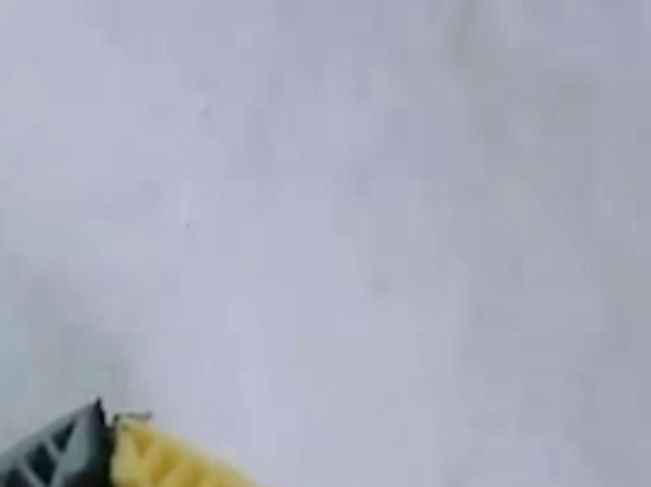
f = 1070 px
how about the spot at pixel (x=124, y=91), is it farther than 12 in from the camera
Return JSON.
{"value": false}

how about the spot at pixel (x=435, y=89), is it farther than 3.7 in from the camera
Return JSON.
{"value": true}

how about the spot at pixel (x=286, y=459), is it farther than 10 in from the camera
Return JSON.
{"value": false}

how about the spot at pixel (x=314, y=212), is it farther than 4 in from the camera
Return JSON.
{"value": true}

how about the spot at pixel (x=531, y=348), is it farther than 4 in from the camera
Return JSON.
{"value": true}

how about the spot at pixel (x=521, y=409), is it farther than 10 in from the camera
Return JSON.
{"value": false}

